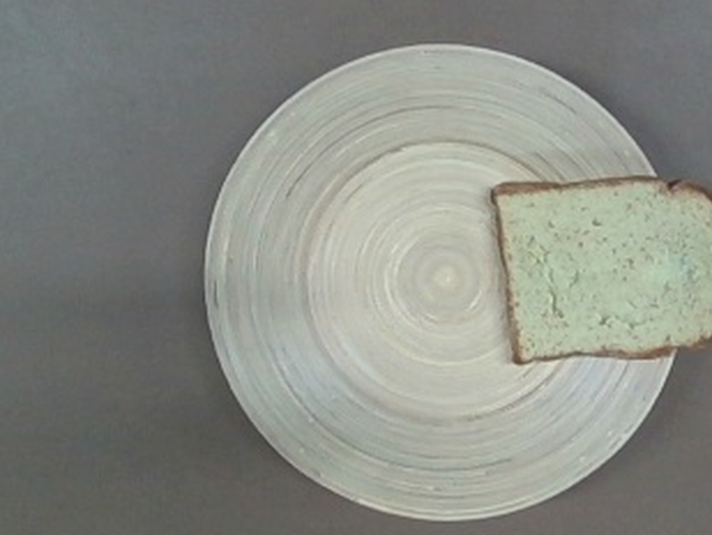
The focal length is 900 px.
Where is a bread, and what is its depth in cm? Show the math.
Pixel: (620, 266)
Edges: (611, 181), (618, 356)
Apparent size = sqrt((618 - 611)^2 + (356 - 181)^2) = 175 px
Real size: about 10.8 cm
Distance = focal length * real size / apparent size = 900 * 10.8 / 175 = 55.5 cm
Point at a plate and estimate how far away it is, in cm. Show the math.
Pixel: (353, 277)
Edges: (410, 47), (456, 517)
Apparent size = sqrt((456 - 410)^2 + (517 - 47)^2) = 472 px
Real size: about 30.1 cm
Distance = focal length * real size / apparent size = 900 * 30.1 / 472 = 57.4 cm
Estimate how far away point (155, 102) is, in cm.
59.1
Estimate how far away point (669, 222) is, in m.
0.53
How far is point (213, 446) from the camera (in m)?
0.62
